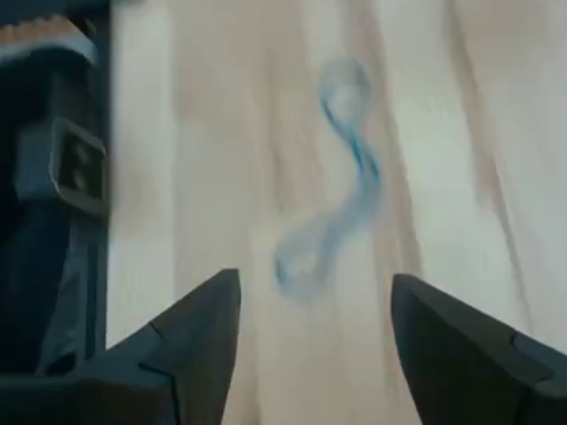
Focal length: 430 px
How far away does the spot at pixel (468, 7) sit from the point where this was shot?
The spot at pixel (468, 7) sits about 262 mm away.
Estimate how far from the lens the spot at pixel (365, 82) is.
Roughly 263 mm from the viewpoint.
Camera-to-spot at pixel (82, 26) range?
It's 320 mm away.
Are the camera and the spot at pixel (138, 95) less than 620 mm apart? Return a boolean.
true
